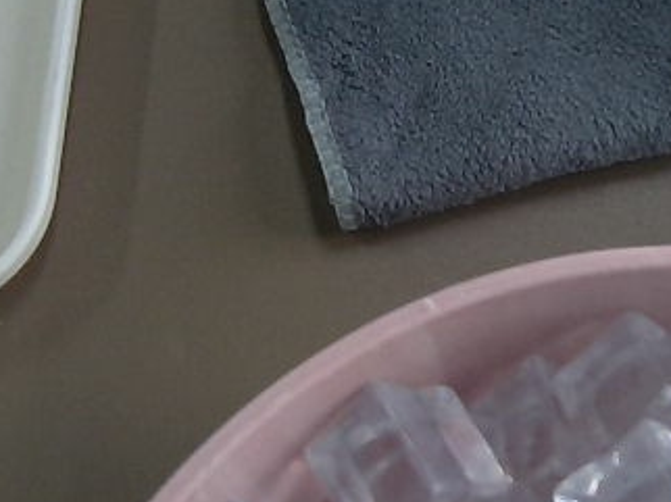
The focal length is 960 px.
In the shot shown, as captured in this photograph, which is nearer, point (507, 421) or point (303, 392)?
point (303, 392)

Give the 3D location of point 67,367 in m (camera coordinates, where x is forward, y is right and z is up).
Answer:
(0.250, -0.067, -0.030)

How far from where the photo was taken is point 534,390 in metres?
0.166

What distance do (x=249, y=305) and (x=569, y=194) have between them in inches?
3.48

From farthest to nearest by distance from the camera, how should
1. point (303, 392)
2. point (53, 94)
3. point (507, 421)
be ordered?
point (53, 94) > point (507, 421) > point (303, 392)

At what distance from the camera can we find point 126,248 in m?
0.258

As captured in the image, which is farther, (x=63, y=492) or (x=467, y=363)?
(x=63, y=492)

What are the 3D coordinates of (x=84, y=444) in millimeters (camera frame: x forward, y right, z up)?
(244, -62, -48)

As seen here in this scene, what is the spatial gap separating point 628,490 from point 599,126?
0.115 metres

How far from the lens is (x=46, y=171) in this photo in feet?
0.832

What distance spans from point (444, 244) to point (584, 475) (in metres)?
0.104

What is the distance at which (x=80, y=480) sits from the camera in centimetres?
24.2

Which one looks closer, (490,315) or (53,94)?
(490,315)

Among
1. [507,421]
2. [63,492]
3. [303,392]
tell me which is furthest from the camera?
[63,492]

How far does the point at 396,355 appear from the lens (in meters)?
0.149

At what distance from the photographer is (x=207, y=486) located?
0.467 ft

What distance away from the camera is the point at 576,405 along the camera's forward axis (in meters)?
0.162

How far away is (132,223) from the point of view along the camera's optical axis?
26.0cm

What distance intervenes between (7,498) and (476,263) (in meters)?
0.129

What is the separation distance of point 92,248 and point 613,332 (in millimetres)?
150

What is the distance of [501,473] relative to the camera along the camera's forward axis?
0.160 metres

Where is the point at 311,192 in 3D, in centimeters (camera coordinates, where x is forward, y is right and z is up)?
(25.7, -0.6, 1.5)

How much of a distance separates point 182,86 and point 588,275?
15.8cm
